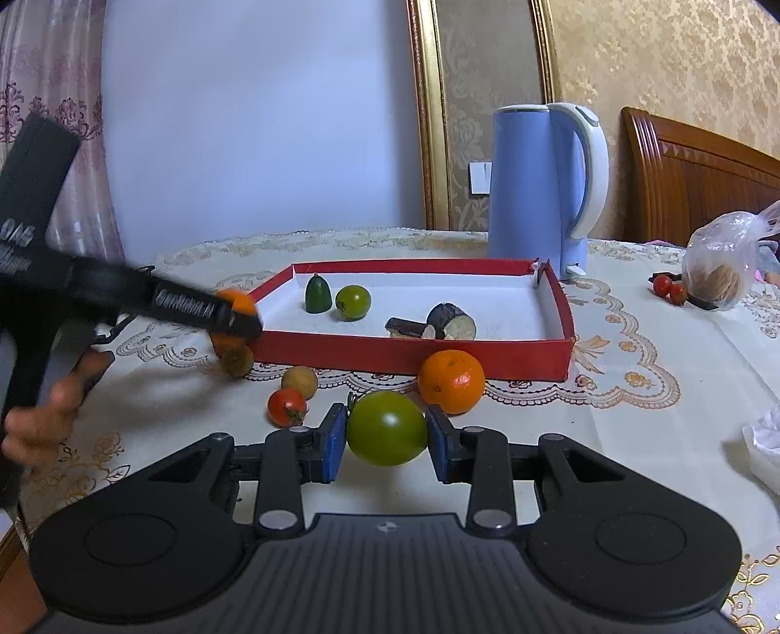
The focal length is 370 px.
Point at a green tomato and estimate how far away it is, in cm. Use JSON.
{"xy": [385, 425], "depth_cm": 12.8}
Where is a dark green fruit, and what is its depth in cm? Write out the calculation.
Location: (318, 291)
Edges: (318, 275), (318, 312)
Span in pixels = 312 - 275 = 37 px
Actual span ≈ 4.0 cm
Depth = focal length · actual span / span in pixels = 370 · 4.0 / 37 = 40.0 cm
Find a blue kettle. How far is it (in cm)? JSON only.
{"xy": [548, 196], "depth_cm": 40.0}
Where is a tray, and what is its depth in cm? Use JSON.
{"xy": [516, 300], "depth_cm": 37.8}
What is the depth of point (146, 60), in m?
0.869
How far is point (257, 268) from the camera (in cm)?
59.4
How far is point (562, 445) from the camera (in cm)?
8.1
